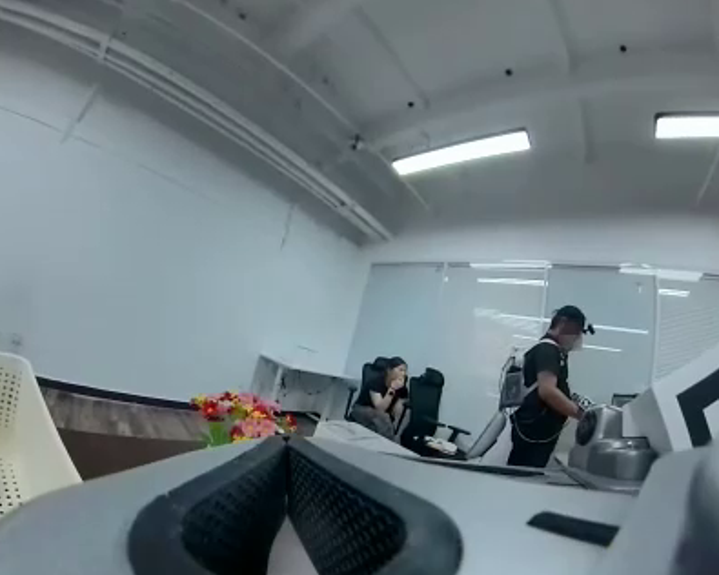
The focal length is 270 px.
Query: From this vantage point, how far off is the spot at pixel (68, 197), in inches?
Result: about 53 inches
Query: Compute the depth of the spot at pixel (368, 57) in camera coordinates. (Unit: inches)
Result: about 92 inches
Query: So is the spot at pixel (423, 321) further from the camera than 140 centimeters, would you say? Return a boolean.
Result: true
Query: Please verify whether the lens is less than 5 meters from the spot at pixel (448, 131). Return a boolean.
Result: true
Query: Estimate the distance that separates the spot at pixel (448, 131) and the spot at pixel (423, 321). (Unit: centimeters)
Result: about 210 centimeters
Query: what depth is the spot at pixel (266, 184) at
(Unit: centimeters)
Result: about 290 centimeters
